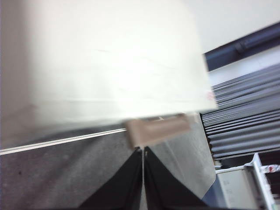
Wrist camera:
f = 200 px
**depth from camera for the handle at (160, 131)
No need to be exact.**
20 centimetres.

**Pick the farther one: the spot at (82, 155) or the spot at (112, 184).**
The spot at (82, 155).

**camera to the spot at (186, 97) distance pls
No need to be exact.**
25 centimetres.

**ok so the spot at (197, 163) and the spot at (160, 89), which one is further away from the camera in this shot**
The spot at (197, 163).

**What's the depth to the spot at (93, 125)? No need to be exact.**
12 centimetres.

